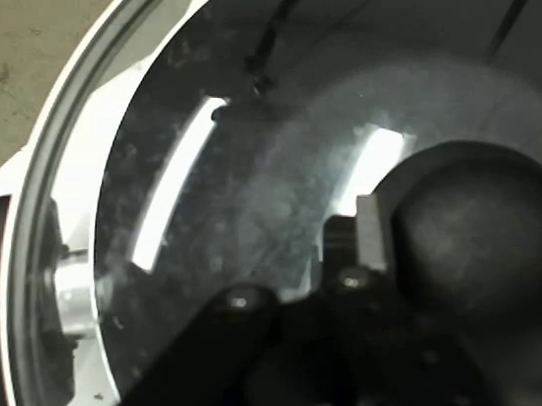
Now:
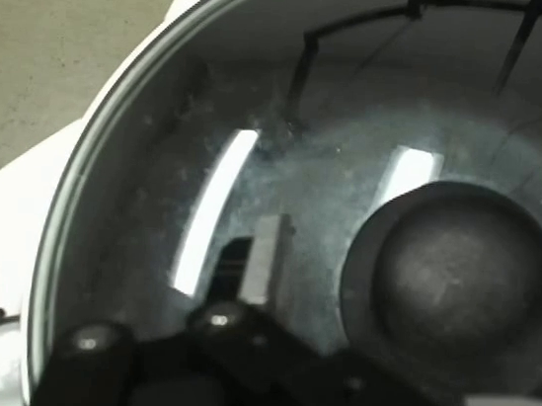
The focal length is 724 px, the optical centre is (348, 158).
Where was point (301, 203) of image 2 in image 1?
[315, 160]
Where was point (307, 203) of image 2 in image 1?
[320, 161]
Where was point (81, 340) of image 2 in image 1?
on the gripper
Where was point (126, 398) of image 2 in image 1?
on the gripper
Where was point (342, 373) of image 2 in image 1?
on the gripper
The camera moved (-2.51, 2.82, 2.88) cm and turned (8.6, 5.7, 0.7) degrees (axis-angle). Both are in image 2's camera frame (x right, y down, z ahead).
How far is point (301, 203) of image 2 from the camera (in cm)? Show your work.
In image 1: (315, 160)
Lens distortion: small
Without the rotation = (315, 160) rotated by (-8.6, -5.7, -0.7) degrees = (242, 271)
Shift in y = 271 - 203 = 68 px
Pixels from centre = 271 - 158 = 113 px
Depth = (focal length · move down - pixels from centre · move ahead) / shift = (724 · 2.82 - 113 · 2.88) / 68 = (2041.68 - 325.44) / 68 = 1716.24 / 68 = 25.2 cm
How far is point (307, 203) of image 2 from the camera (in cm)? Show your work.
In image 1: (320, 161)
Lens distortion: small
Without the rotation = (320, 161) rotated by (-8.6, -5.7, -0.7) degrees = (247, 272)
Shift in y = 272 - 203 = 69 px
Pixels from centre = 272 - 158 = 114 px
Depth = (focal length · move down - pixels from centre · move ahead) / shift = (724 · 2.82 - 114 · 2.88) / 69 = (2041.68 - 328.32) / 69 = 1713.36 / 69 = 24.8 cm
